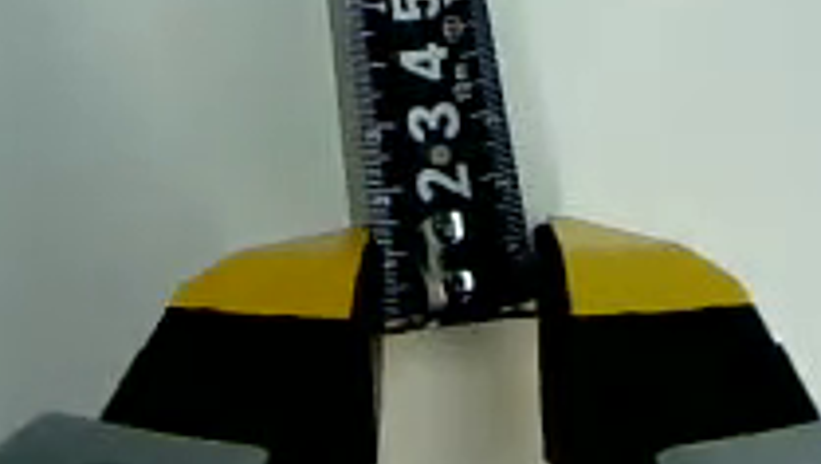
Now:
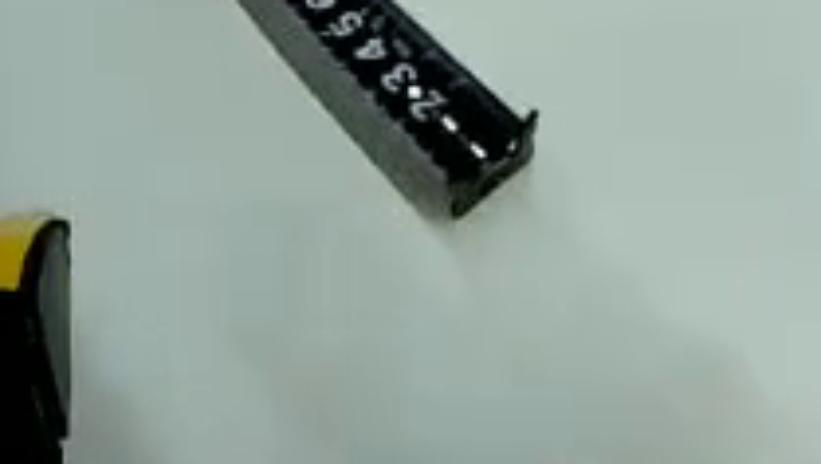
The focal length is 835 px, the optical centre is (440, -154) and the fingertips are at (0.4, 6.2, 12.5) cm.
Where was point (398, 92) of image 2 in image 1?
[409, 91]
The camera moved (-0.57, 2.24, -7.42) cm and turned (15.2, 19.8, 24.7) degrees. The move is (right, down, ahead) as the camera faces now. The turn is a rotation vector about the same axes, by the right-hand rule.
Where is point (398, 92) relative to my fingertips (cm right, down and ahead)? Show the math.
In image 1: (409, 91)
Lens distortion: small
Without the rotation = (409, 91) rotated by (-15.2, -19.8, -24.7) degrees = (273, 433)
Parallax in y = 433 - 92 = 341 px
Pixels from centre = 433 - (-154) = 587 px
Depth = (focal length * move down - pixels from centre * move ahead) / parallax = (835 * 2.24 - 587 * (-7.42)) / 341 = (1870.4 - (-4355.54)) / 341 = 6225.94 / 341 = 18.3 cm
Right of the camera ≈ -1.0 cm
Down from the camera ≈ 5.6 cm
Offset = (right, down, depth) - fingertips = (-1.0, 5.6, 18.3) - (0.4, 6.2, 12.5) = (-1.4, -0.6, 5.8) cm
Between the fingers? no
